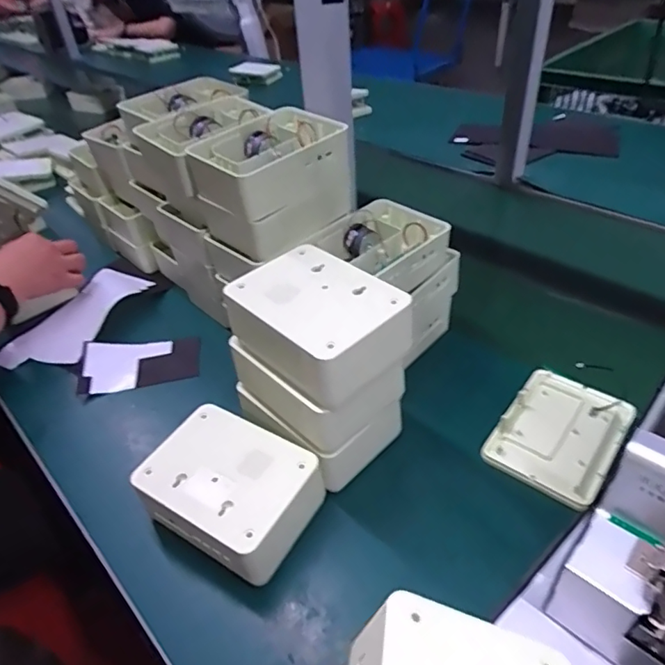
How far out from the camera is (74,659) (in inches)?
34.29

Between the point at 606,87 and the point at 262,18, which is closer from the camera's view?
the point at 606,87

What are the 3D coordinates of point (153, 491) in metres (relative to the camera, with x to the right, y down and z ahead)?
(-0.152, 0.134, 0.432)

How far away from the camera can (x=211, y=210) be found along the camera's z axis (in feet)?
1.818

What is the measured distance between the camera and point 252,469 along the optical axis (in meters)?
0.434

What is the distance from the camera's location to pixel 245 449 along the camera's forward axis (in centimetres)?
44.9

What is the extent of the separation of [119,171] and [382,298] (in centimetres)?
51.0

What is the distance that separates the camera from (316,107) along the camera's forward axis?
56.0 cm

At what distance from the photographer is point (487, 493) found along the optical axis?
1.530 feet

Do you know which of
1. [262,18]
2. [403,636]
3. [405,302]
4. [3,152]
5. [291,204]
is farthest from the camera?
[262,18]

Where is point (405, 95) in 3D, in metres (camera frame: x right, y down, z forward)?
(0.181, -0.585, 1.262)

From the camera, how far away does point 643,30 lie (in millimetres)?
1557

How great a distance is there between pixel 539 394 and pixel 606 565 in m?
0.215

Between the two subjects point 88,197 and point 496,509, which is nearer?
point 496,509

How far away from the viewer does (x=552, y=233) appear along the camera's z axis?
94.9 centimetres

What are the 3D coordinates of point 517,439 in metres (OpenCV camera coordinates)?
(0.175, 0.101, 0.485)

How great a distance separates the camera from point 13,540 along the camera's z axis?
2.365 feet

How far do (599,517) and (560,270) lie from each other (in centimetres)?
67.8

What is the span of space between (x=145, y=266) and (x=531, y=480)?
61.8cm

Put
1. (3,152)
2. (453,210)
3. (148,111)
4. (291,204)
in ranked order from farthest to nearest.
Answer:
(3,152) → (453,210) → (148,111) → (291,204)

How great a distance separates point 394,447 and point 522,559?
147 mm

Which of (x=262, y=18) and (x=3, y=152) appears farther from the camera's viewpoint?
(x=262, y=18)

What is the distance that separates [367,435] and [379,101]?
1040mm
